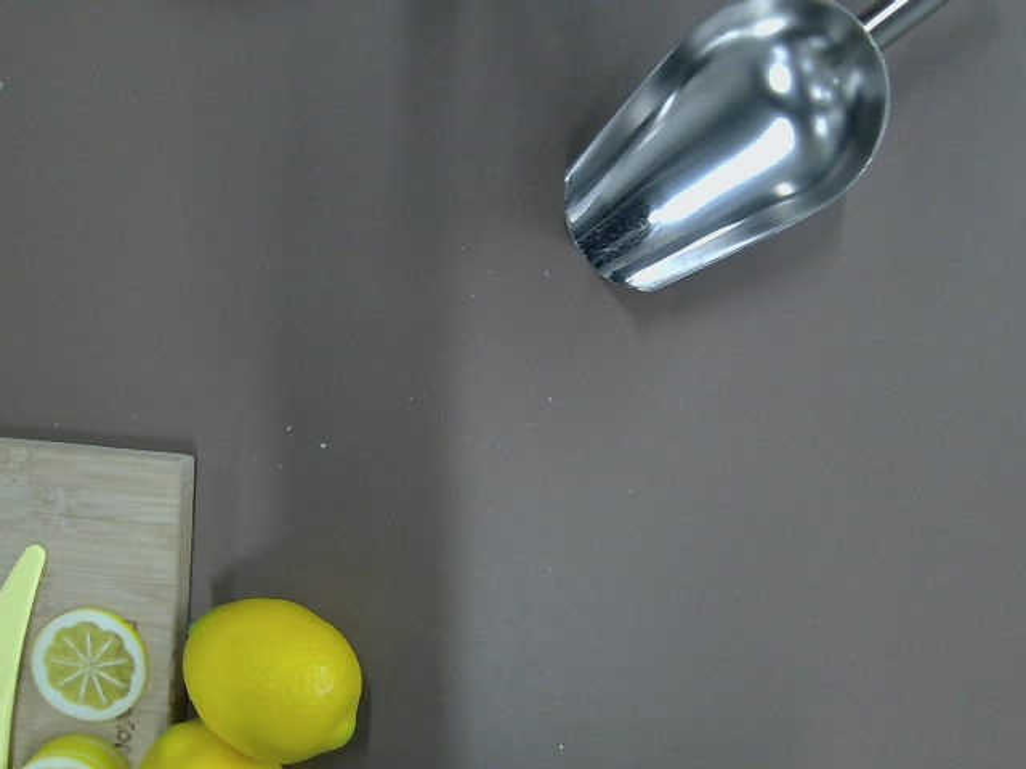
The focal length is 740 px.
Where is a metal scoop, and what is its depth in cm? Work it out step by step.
Pixel: (730, 140)
Edges: (679, 45), (833, 199)
Apparent span = √((833 - 679)² + (199 - 45)²) = 218 px
True span ≈ 10.2 cm
Depth = focal length · true span / apparent span = 740 · 10.2 / 218 = 34.6 cm
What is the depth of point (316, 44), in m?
0.374
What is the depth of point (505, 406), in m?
0.383
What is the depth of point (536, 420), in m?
0.383
